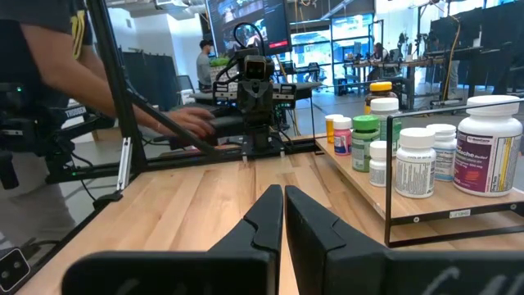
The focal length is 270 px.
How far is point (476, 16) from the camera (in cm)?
342.9
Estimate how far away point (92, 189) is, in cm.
69.8
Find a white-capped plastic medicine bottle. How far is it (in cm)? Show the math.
Pixel: (415, 152)
Edge pixels: (414, 197), (417, 128)
Size in the image = sqrt((417 - 414)**2 + (197 - 128)**2) = 69 px
Physical size ~ 9.9 cm
Depth = focal length * physical size / size in the image = 270 * 9.9 / 69 = 38.7 cm
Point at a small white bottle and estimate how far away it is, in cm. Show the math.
Pixel: (377, 146)
Edge pixels: (377, 141), (377, 186)
Size in the image = 186 - 141 = 45 px
Physical size ~ 7.3 cm
Depth = focal length * physical size / size in the image = 270 * 7.3 / 45 = 43.8 cm
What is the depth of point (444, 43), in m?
3.748
